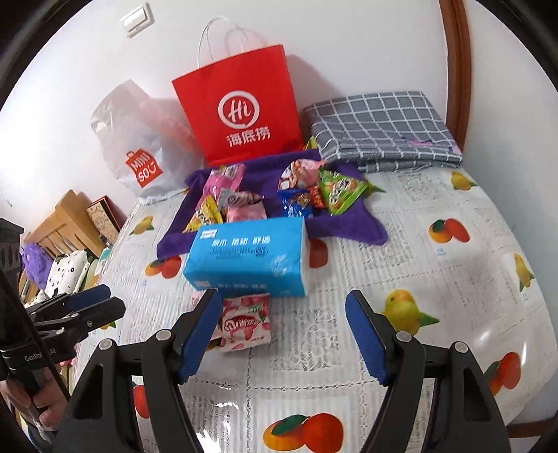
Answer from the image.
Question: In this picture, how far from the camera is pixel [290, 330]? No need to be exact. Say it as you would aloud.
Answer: two hundred thirty-four millimetres

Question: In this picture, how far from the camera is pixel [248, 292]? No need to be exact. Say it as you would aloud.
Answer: two hundred sixty-two millimetres

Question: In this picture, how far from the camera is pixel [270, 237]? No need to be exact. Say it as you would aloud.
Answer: two hundred fifty-five millimetres

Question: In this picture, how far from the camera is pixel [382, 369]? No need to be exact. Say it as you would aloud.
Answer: sixty-two millimetres

